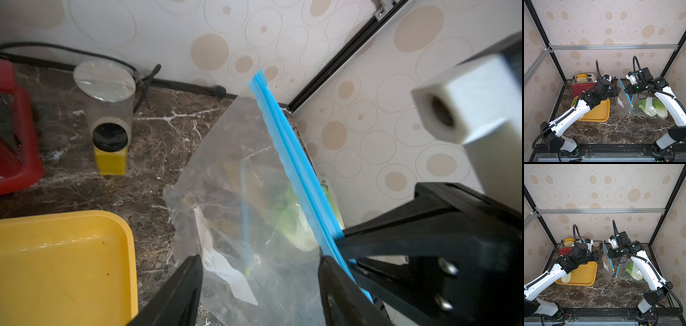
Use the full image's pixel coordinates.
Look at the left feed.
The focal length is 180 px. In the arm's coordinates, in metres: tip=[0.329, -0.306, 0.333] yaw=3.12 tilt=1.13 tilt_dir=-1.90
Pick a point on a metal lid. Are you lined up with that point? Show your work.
Metal lid: pixel (105, 93)
Where the gripper would land if it went straight down: (158, 280)
Offset right in the image ≈ -0.147 m
Offset up in the image ≈ 0.205 m
Image right, in the arm's axes = (cos(yaw), sin(yaw)) = (cos(3.12), sin(3.12)) = (-1.000, 0.022)
Image up, in the arm's axes = (-sin(yaw), cos(yaw)) = (-0.022, -1.000)
Move = offset right * image right + offset up * image up = -0.147 * (-1.000, 0.022) + 0.205 * (-0.022, -1.000) = (0.142, -0.208) m
New position = tip + move = (0.329, -0.306) + (0.142, -0.208) = (0.471, -0.514) m
Distance to move = sqrt(0.142^2 + (-0.208)^2) = 0.252 m
Lined up (within 0.02 m)? 0.252 >= 0.02, so no
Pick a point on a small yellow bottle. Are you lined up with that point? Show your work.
Small yellow bottle: pixel (109, 153)
Where the gripper would land if it went straight down: (158, 280)
Offset right in the image ≈ -0.126 m
Offset up in the image ≈ 0.156 m
Image right, in the arm's axes = (cos(yaw), sin(yaw)) = (cos(3.12), sin(3.12)) = (-1.000, 0.022)
Image up, in the arm's axes = (-sin(yaw), cos(yaw)) = (-0.022, -1.000)
Move = offset right * image right + offset up * image up = -0.126 * (-1.000, 0.022) + 0.156 * (-0.022, -1.000) = (0.123, -0.159) m
New position = tip + move = (0.329, -0.306) + (0.123, -0.159) = (0.452, -0.465) m
Distance to move = sqrt(0.123^2 + (-0.159)^2) = 0.201 m
Lined up (within 0.02 m)? 0.201 >= 0.02, so no
